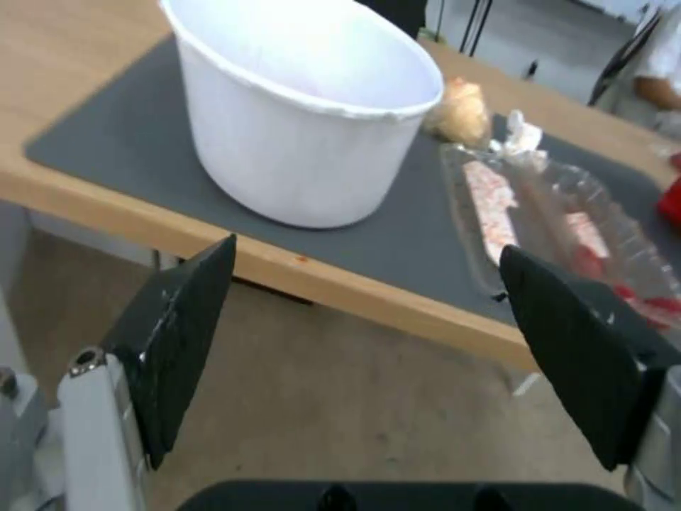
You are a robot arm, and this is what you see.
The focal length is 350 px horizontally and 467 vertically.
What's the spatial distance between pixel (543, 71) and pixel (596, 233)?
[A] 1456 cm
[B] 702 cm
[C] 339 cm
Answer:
C
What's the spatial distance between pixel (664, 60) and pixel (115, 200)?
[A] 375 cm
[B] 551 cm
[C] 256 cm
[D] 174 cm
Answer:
C
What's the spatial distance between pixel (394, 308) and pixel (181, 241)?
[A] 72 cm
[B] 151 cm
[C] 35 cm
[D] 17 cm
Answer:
D
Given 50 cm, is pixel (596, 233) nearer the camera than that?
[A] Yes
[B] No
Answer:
A
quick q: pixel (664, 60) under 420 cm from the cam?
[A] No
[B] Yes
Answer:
B
